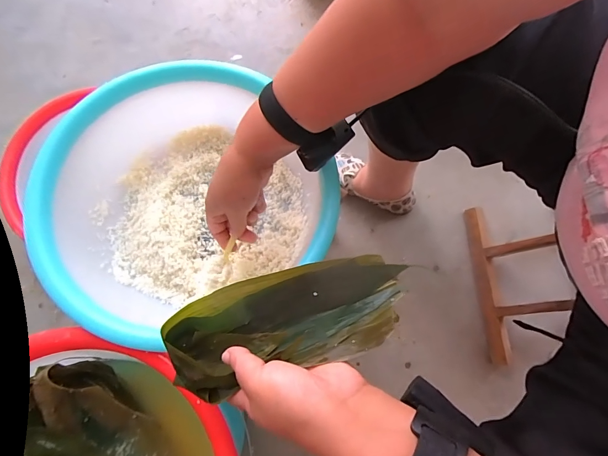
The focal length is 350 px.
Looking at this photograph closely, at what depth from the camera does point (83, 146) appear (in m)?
0.455

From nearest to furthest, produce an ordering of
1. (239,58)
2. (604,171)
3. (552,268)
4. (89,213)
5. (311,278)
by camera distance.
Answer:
(604,171)
(311,278)
(89,213)
(552,268)
(239,58)

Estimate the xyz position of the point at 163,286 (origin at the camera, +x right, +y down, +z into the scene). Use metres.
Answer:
(-0.198, 0.082, 0.488)

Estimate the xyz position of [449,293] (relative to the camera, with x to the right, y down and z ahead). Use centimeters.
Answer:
(30.5, 13.8, 72.8)

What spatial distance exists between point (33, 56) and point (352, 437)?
1.094 meters

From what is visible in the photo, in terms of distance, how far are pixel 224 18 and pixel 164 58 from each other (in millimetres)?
187

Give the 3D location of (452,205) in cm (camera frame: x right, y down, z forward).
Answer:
(33.7, -5.1, 78.7)

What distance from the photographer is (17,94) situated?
0.870 metres

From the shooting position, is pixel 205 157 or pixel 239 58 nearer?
pixel 205 157

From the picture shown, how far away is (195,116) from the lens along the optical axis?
0.524 metres

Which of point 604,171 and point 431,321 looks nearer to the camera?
point 604,171

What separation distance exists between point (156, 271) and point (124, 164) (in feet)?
0.561

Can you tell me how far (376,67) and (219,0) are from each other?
796 millimetres

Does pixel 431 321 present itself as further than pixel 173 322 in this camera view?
Yes

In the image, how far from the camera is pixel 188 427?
0.428 m

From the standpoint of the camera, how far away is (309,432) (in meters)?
0.224

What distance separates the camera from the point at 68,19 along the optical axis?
2.874ft

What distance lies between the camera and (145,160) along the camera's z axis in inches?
21.07

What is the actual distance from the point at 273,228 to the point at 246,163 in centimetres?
16.8

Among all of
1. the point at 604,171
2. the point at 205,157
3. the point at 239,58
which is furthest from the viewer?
the point at 239,58

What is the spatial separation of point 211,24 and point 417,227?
0.727 m

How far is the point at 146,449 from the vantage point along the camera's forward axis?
422mm

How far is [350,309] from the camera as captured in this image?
0.303m
